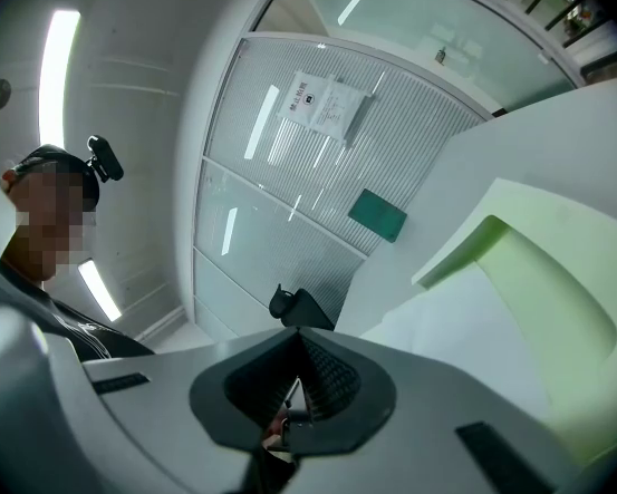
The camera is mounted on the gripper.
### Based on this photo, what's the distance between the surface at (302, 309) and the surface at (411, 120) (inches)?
Approx. 55.6 inches

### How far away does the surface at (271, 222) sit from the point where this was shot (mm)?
Approx. 1327 millimeters

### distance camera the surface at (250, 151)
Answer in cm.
Approx. 116.1 centimeters

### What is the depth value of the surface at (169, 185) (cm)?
Approx. 168.8 centimeters

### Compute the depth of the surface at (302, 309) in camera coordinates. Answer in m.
Approx. 1.210 meters

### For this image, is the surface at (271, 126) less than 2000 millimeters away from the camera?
Yes

